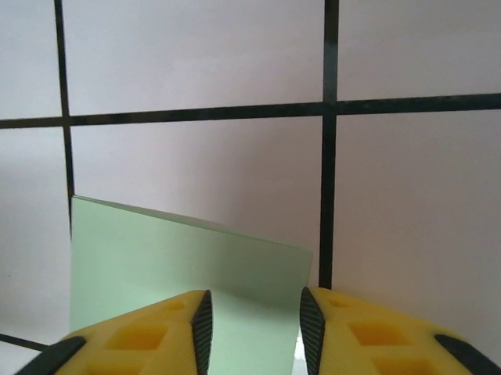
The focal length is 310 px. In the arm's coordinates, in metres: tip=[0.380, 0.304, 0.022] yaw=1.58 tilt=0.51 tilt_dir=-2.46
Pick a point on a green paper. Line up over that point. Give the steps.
Green paper: pixel (138, 257)
Spot straight below the gripper: (266, 292)
Error right in the image ≈ -0.050 m
Error up in the image ≈ 0.008 m
Image right, in the arm's axes = (cos(yaw), sin(yaw)) = (cos(1.58), sin(1.58)) = (-0.009, 1.000)
Image up, in the arm's axes = (-sin(yaw), cos(yaw)) = (-1.000, -0.009)
Move = error right × image right + error up × image up = -0.050 × (-0.009, 1.000) + 0.008 × (-1.000, -0.009) = (-0.008, -0.050) m
Target = tip + move = (0.380, 0.304) + (-0.008, -0.050) = (0.372, 0.254) m
Distance to move = √((-0.008)² + (-0.050)²) = 0.051 m
Lined up to begin with (within 0.02 m)? 0.051 ≥ 0.02, so no
